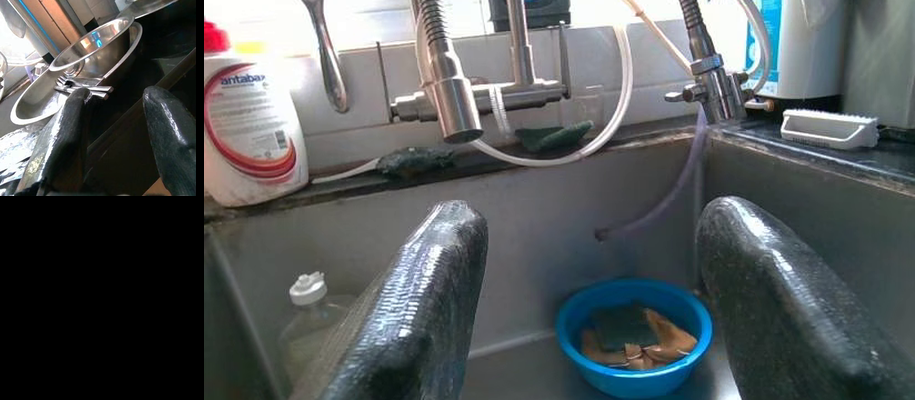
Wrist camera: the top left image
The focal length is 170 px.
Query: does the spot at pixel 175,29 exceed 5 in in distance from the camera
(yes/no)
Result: Yes.
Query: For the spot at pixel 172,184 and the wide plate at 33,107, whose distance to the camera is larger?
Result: wide plate at 33,107
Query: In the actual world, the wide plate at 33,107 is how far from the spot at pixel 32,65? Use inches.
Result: 12.8
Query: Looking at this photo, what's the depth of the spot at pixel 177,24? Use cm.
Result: 21.4
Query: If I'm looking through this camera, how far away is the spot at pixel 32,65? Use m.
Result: 0.513
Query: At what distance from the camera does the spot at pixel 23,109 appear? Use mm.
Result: 217
